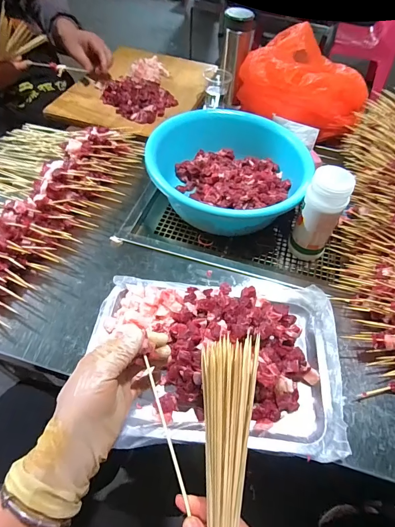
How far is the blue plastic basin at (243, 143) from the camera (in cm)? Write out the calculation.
Endpoints: (145, 169), (315, 169)
Real size ≈ 32.2 cm
Size in the image = 315 - 145 = 170 px
Focal length ≈ 320 px
Depth = focal length × real size / size in the image = 320 × 32.2 / 170 = 60.6 cm
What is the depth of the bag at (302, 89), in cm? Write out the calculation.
Endpoints: (253, 49), (341, 135)
Real size ≈ 28.2 cm
Size in the image = √((341 - 253)² + (135 - 49)²) = 123 px
Depth = focal length × real size / size in the image = 320 × 28.2 / 123 = 73.4 cm
